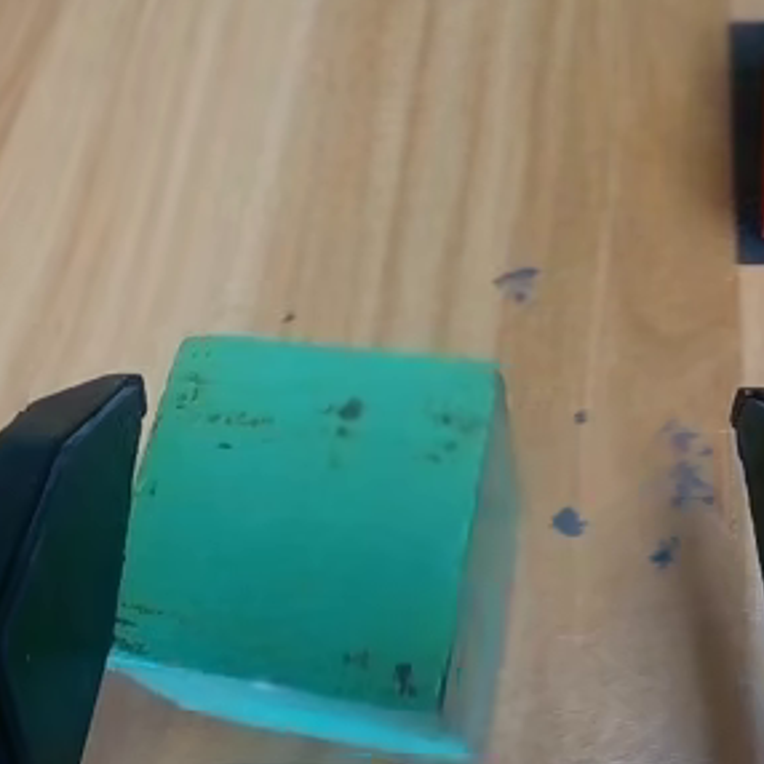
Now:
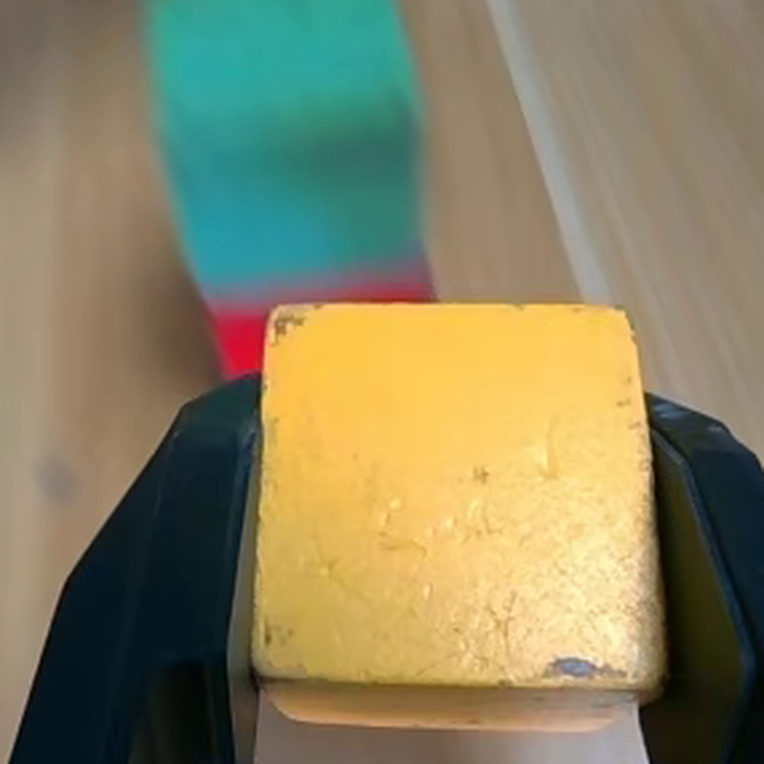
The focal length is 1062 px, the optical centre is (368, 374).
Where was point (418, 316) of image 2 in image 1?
moved
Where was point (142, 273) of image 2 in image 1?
[664, 32]
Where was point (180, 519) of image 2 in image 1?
on the gripper
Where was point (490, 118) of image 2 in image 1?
out of view
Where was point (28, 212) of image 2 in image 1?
out of view
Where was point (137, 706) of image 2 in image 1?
on the gripper
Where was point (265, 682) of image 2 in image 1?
on the gripper
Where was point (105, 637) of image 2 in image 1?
on the gripper
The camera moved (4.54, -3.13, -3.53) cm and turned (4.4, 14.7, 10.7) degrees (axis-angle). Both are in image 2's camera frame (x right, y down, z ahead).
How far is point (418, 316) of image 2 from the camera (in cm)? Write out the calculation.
Same point in image 1: it moved, so can't triangulate
Depth by eye ≈ 11.0 cm
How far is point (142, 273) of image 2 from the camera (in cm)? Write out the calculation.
Same point in image 1: (664, 32)
Lens distortion: small
Corrected for the turn = (664, 32) rotated by (-4.4, -14.7, -10.7) degrees = (325, 107)
Shift in x = 325 − 142 = 183 px
Pixels from centre = 325 − 368 = -43 px
Depth = (focal length × move right − pixels from centre × move ahead) / shift = (1062 × 4.54 − (-43) × (-3.53)) / 183 = (4821.48 − 151.79) / 183 = 4669.69 / 183 = 25.5 cm
